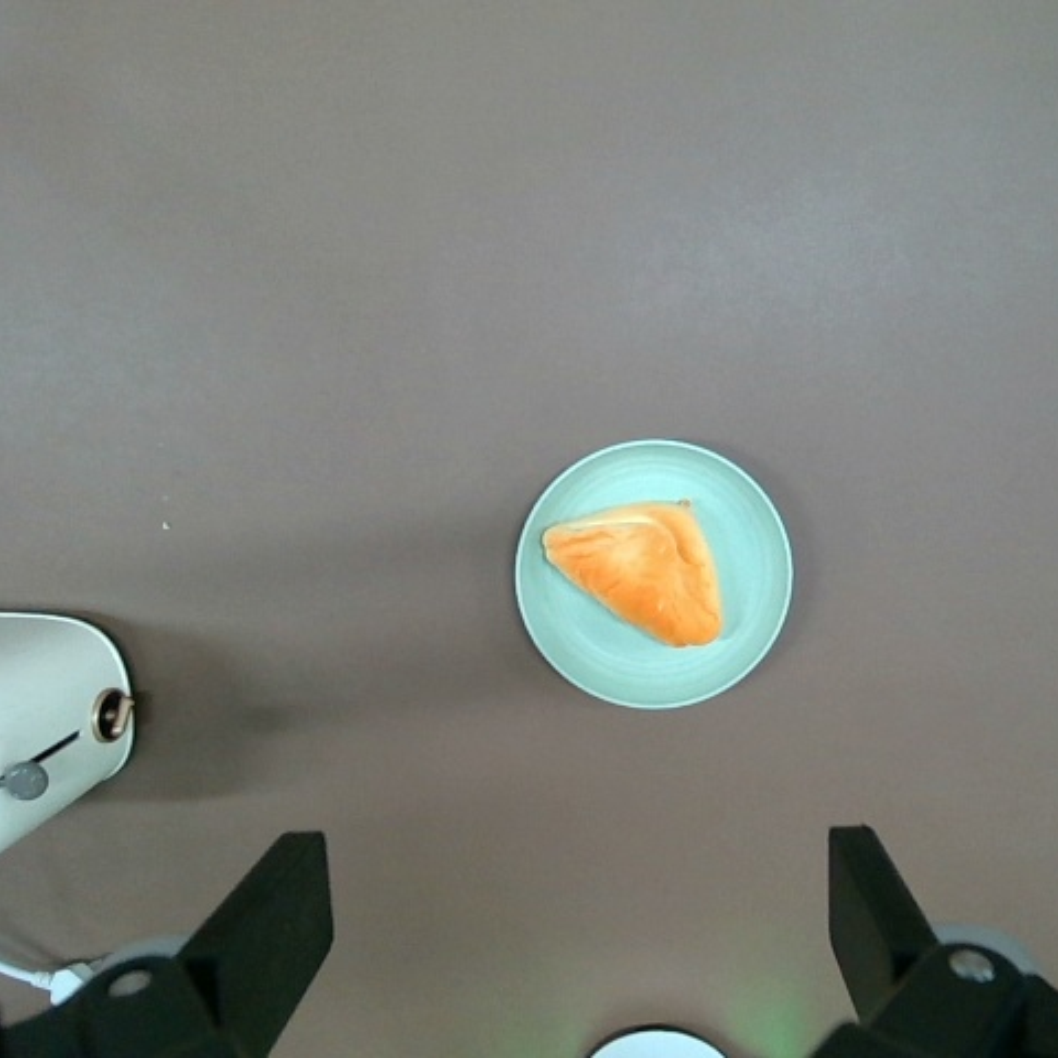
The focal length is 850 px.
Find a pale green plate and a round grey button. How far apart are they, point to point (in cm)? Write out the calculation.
Pale green plate: pixel (622, 666), depth ≈ 63.4 cm
Round grey button: pixel (25, 781), depth ≈ 51.2 cm
Gap in the image plane ≈ 36.5 cm
Depth gap = 63.4 - 51.2 = 12.2 cm
Straight-line distance = √(gap in the image plane² + depth gap²) = √(36.5² + 12.2²) = 38.5 cm
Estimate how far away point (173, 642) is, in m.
0.647
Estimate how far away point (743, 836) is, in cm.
67.4
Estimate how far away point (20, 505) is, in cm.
62.8
